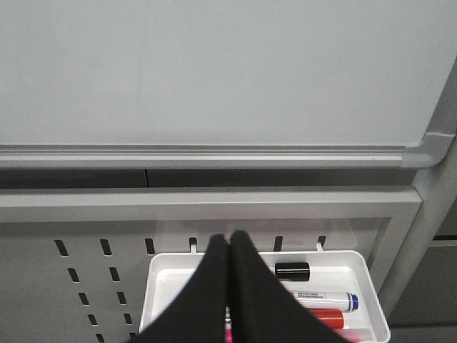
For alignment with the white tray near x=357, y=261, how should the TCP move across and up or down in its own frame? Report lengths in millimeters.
right: 120 mm, down: 130 mm
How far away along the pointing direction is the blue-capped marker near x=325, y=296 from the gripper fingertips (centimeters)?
14.6 cm
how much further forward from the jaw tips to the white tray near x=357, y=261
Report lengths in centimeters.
17.6 cm
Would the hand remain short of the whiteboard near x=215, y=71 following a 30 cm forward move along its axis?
no
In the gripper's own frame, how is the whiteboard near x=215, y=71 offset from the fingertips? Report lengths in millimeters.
left: 9 mm, up: 47 mm, forward: 139 mm
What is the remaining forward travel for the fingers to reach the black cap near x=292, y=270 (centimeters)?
17.3 cm
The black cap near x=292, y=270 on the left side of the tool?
no
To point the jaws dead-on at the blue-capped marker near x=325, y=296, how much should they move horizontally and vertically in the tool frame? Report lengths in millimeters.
right: 83 mm, down: 144 mm
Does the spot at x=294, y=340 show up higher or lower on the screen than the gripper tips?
lower
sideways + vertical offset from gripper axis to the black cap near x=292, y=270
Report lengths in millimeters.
right: 59 mm, down: 138 mm
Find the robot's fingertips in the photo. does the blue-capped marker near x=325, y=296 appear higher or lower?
lower
